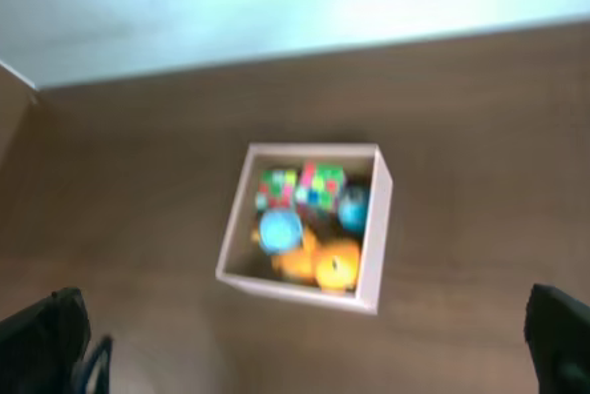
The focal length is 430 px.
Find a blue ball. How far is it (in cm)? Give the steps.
Position in the image: (281, 225)
Edge pixels: (259, 231), (302, 231)
Size in pixels = 302 - 259 = 43 px
Real size ≈ 5.7 cm
Distance from the camera = focal length × real size / size in pixels = 430 × 5.7 / 43 = 57.0 cm
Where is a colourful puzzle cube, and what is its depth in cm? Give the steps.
Position in the image: (322, 179)
Edge pixels: (313, 206), (327, 166)
Size in pixels = √((327 - 313)² + (206 - 166)²) = 42 px
Real size ≈ 6.1 cm
Distance from the camera = focal length × real size / size in pixels = 430 × 6.1 / 42 = 62.5 cm
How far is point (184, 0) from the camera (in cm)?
73.7
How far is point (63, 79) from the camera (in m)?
1.027
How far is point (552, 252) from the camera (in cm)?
51.3
